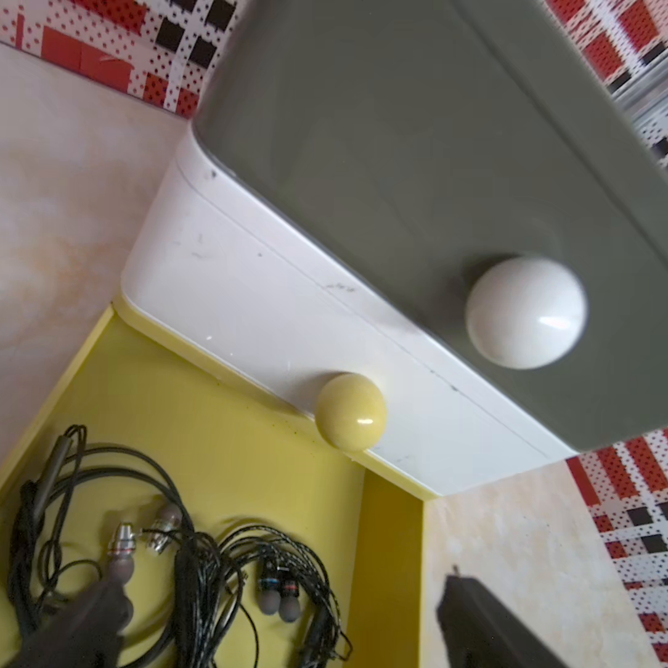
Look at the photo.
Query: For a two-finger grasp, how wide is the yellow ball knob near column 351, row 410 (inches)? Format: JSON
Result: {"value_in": 1}
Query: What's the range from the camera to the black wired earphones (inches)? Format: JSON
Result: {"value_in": 8}
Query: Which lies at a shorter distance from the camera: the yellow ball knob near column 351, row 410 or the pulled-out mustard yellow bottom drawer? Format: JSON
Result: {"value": "yellow ball knob"}
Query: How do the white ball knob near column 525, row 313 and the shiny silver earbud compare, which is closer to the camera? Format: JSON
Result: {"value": "white ball knob"}
